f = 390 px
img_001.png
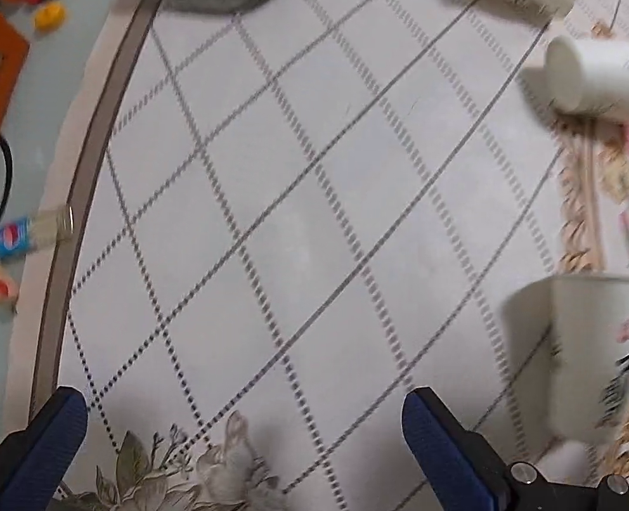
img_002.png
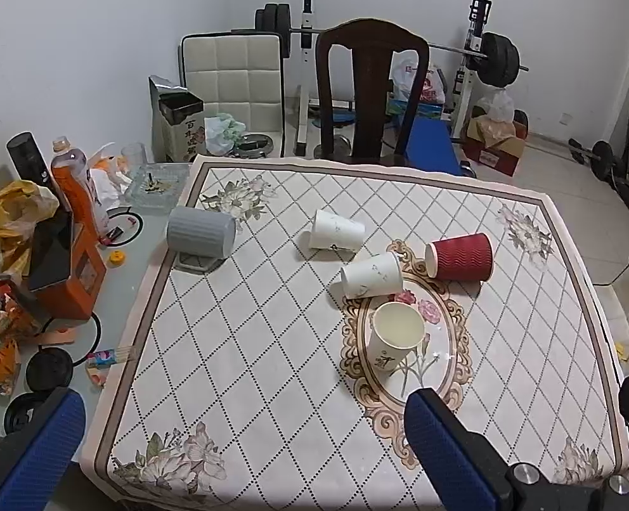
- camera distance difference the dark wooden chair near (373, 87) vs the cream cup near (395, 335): 828 millimeters
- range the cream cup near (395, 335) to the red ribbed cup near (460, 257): 216 millimeters
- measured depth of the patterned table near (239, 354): 557 millimeters
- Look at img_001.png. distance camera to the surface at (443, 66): 236 millimeters
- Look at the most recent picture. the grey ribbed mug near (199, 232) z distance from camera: 623 millimeters
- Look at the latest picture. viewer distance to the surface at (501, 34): 2082 millimeters
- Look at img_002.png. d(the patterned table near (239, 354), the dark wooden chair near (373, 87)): 1144 millimeters
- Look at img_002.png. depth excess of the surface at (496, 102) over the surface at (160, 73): 867 millimeters
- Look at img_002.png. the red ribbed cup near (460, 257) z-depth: 638 millimeters
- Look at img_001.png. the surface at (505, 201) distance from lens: 220 millimeters
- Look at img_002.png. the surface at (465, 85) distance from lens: 2148 millimeters
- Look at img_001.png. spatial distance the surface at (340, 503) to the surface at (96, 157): 259 millimeters
